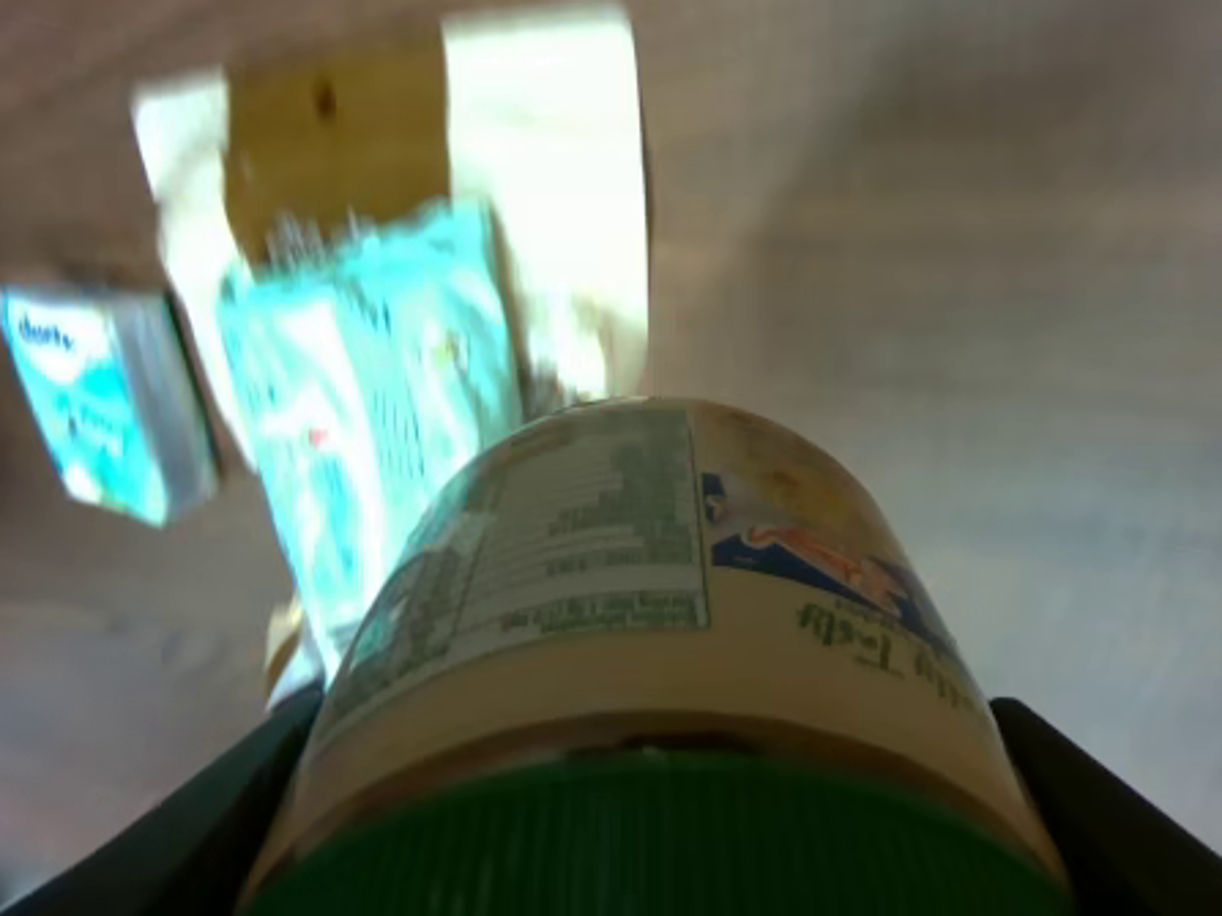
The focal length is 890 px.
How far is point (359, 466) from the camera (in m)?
0.213
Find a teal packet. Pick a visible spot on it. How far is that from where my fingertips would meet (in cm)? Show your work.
Where the fingertips would meet: pixel (676, 746), depth ≈ 9.5 cm
Teal packet: pixel (94, 343), depth ≈ 26.5 cm
Forward = object depth − fingertip depth = 26.5 − 9.5 = 17.0 cm
Right of the fingertips ≈ -17.6 cm
Down from the fingertips ≈ -5.8 cm
Straight-line distance = √(forward² + right² + down²) = √(17.0² + (-17.6)² + (-5.8)²) = 25.1 cm
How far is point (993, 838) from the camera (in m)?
0.061
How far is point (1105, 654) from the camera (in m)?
0.207
